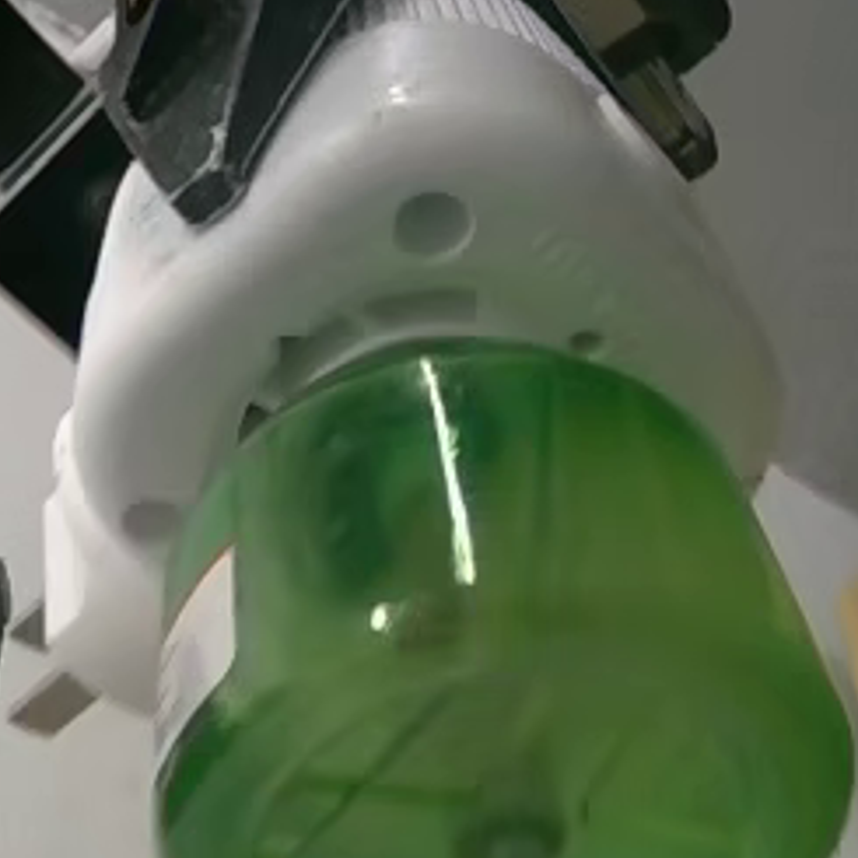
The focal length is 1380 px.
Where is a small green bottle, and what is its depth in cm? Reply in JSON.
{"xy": [499, 723], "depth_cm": 8.7}
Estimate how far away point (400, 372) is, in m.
0.099
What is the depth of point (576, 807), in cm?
9.2
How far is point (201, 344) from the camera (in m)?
0.109
